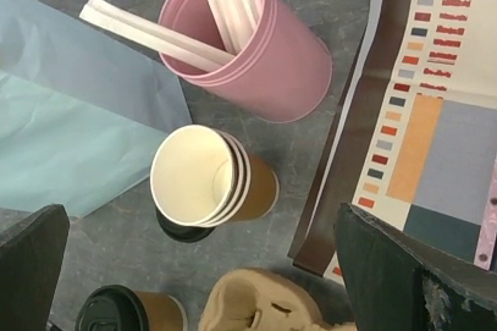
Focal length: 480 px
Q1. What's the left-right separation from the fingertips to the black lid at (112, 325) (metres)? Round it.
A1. 0.09m to the left

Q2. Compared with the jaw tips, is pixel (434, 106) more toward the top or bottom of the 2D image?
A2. top

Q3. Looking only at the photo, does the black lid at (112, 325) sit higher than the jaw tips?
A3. no

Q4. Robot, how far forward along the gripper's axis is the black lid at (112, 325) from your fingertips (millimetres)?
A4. 86mm

